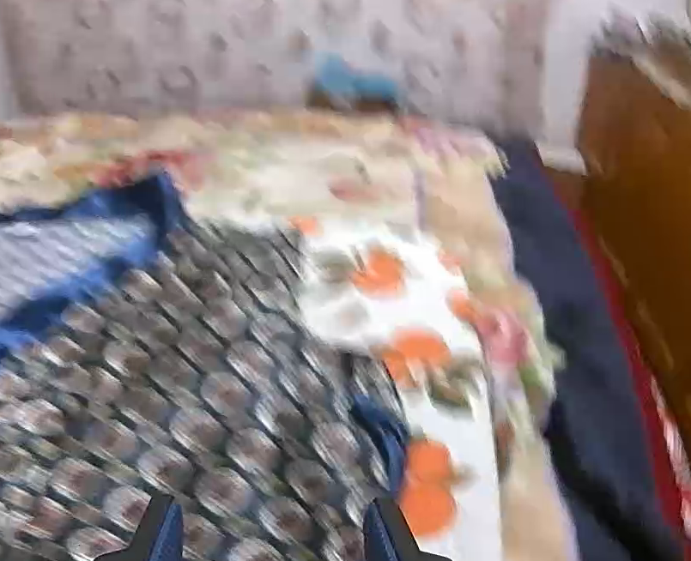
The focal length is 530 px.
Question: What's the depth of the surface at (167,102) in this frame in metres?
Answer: 1.98 m

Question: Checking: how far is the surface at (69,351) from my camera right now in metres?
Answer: 0.22 m

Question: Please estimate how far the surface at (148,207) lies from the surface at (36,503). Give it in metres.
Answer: 0.21 m

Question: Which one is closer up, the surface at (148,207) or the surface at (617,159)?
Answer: the surface at (148,207)

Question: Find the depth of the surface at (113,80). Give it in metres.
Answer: 1.92 m

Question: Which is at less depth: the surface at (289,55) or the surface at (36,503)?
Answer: the surface at (36,503)

